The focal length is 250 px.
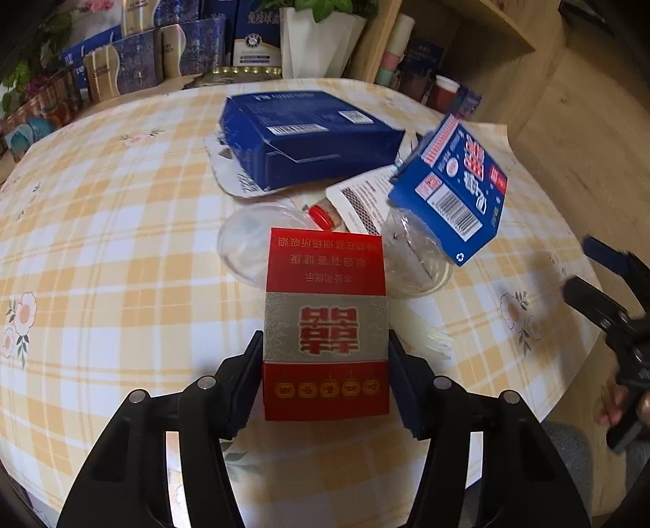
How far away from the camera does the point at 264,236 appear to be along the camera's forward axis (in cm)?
16.6

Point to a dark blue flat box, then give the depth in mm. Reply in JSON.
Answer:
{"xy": [301, 138], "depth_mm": 142}

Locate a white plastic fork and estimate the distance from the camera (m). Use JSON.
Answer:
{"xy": [431, 341], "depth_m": 0.149}

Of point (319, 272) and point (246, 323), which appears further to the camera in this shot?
point (246, 323)

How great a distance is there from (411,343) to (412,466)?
7.8 cm

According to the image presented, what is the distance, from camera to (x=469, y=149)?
0.159 metres

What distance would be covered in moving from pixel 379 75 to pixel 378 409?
1.921ft

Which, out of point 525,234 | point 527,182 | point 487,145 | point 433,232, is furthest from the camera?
point 487,145

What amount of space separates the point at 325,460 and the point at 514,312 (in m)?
0.202

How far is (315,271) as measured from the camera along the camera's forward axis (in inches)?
4.40

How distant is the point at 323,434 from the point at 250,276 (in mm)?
100

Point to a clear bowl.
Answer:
[419, 260]

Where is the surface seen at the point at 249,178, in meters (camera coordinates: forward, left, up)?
(0.169, 0.054, 0.067)

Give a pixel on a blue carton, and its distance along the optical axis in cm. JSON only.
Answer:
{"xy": [455, 191], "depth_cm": 14.1}

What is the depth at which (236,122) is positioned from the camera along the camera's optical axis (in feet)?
0.530

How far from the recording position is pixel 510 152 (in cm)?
49.9

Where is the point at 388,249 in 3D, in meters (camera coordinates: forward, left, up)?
(0.157, -0.042, 0.013)

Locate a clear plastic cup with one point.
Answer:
(248, 248)

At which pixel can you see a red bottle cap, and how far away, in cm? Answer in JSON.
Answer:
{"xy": [321, 215], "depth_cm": 17.3}

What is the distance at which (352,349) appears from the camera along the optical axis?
10.2cm

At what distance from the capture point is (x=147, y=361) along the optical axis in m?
0.106

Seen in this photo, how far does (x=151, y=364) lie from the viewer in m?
0.106

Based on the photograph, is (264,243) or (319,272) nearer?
(319,272)
